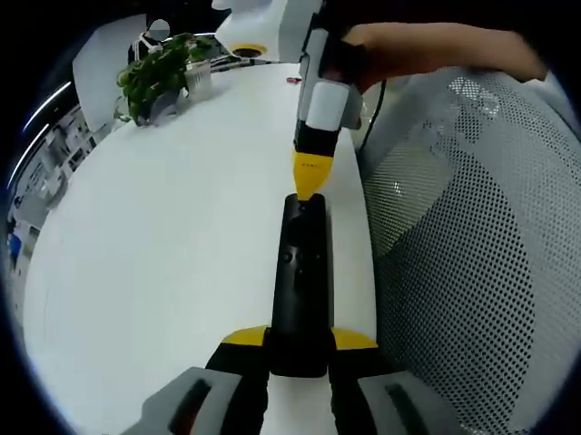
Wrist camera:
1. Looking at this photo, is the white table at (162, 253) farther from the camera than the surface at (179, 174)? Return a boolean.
False
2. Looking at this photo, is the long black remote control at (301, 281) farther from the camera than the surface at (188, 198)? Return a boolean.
False
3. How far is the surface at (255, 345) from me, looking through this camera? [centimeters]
8.0 cm
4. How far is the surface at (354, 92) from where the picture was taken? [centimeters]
9.3 cm
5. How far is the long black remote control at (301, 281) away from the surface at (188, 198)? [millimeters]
173 mm
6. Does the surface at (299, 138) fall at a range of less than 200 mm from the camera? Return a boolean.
True
